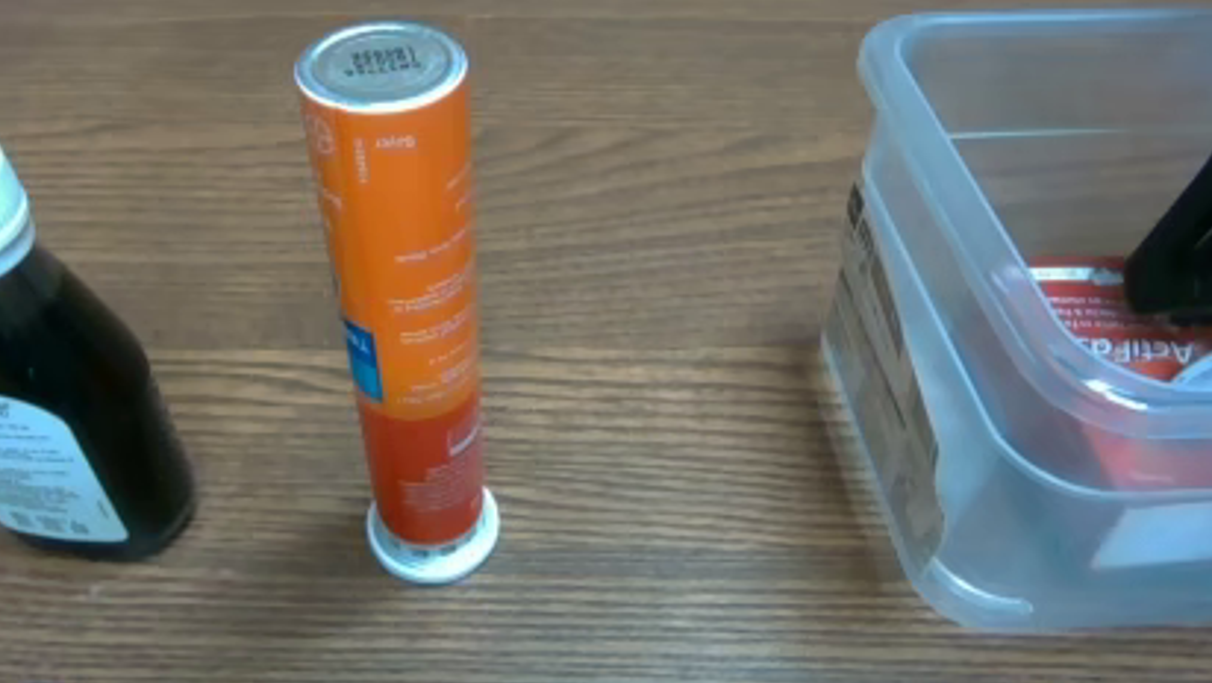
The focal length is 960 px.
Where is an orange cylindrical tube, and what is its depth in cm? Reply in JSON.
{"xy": [380, 75], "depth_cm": 14.9}
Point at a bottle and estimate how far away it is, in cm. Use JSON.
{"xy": [36, 398], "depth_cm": 20.0}
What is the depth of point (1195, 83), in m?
0.256
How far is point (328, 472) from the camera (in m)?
0.266
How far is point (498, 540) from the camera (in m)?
0.254
